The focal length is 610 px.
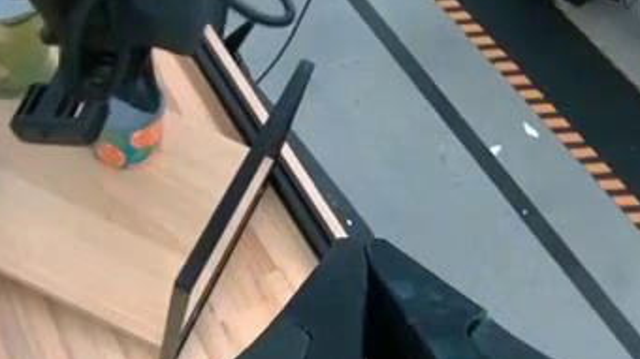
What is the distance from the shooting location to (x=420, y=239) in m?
1.66

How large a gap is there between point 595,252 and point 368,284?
1888mm

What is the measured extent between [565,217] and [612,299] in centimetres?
26.3

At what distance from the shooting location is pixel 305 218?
0.59 metres

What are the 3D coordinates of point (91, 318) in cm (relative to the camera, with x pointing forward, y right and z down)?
(49.6, -18.5, 11.2)

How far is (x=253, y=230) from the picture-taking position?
1.897 feet

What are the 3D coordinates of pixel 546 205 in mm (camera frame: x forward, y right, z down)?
(1840, 674, 77)

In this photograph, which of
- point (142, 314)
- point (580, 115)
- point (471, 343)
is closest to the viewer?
point (471, 343)

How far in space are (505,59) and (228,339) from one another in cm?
187.2

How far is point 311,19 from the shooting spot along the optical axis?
6.663 ft

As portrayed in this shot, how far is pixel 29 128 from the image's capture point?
0.37 meters

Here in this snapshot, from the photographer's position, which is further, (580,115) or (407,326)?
(580,115)

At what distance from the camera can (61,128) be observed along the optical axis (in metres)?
0.36

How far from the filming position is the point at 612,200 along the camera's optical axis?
1.92m

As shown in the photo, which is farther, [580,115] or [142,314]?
[580,115]

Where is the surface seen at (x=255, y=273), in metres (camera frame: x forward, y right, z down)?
(0.556, -0.059, 0.084)

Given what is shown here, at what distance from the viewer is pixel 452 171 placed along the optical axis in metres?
1.82

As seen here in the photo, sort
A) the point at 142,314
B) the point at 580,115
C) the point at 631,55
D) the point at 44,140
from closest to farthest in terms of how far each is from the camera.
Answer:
the point at 44,140
the point at 142,314
the point at 580,115
the point at 631,55

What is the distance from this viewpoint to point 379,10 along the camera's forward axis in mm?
2144

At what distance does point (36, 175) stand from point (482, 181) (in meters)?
1.51

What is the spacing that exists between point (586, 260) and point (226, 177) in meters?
1.50

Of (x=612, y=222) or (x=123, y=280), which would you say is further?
(x=612, y=222)

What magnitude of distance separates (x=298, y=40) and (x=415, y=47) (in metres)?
0.41
